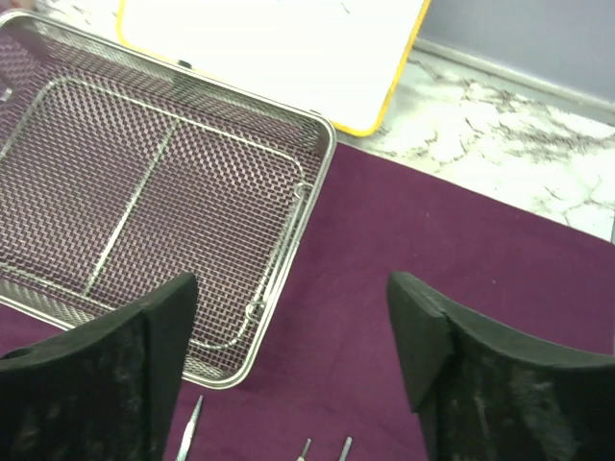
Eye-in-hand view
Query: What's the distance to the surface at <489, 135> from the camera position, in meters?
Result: 0.425 meters
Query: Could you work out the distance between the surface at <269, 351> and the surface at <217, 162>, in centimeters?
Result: 20.0 centimeters
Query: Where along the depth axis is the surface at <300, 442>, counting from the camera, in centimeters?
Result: 33.8 centimeters
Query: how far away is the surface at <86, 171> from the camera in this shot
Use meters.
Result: 0.392 meters
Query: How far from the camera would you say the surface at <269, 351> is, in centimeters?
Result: 35.7 centimeters
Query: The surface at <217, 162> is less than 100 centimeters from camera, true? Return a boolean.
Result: true
